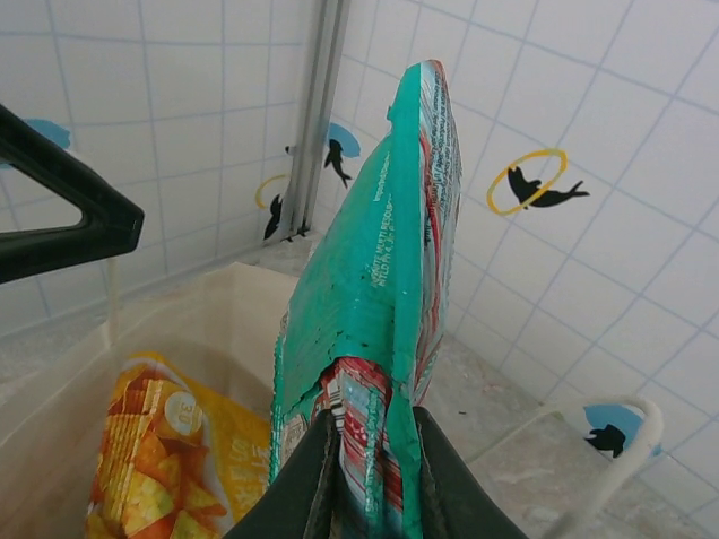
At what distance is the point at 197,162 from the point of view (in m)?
0.59

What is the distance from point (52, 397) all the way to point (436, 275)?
18.5 centimetres

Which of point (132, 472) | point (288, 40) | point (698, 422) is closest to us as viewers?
point (132, 472)

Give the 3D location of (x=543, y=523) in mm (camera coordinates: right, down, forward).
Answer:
(186, 258, 441)

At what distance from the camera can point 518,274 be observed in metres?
0.55

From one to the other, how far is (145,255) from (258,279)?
43.3cm

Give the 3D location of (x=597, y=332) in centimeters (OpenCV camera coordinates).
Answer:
(27.5, 7.3, 50.6)

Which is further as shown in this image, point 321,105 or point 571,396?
point 321,105

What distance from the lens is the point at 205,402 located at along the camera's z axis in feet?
0.72

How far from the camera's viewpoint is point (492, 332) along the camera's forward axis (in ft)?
1.99

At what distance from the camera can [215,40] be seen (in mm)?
512

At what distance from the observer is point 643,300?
46.1cm

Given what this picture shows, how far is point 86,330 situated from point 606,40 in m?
0.62

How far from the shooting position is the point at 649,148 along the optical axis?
1.353ft

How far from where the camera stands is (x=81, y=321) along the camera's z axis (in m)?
0.52

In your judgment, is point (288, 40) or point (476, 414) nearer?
point (476, 414)

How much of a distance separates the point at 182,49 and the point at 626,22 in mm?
450

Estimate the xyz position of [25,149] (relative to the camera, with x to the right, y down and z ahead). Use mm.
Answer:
(-84, -30, 111)

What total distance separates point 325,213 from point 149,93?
1.098 ft

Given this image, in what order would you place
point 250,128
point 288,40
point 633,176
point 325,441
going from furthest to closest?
1. point 250,128
2. point 288,40
3. point 633,176
4. point 325,441

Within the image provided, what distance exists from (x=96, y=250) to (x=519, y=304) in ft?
1.69

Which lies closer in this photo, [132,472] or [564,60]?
[132,472]

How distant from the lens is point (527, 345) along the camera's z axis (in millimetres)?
575
